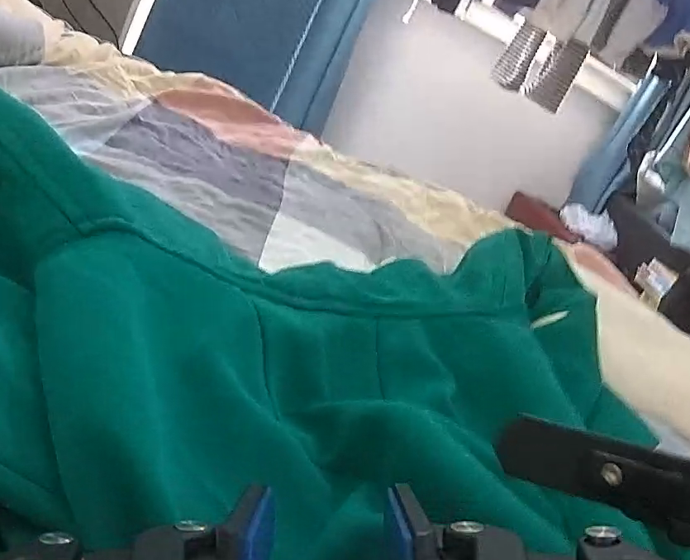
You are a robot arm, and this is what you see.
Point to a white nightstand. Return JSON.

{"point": null}

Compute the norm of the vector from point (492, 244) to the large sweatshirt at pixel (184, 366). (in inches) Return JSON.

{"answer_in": 10.1}

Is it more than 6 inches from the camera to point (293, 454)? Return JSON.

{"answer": true}

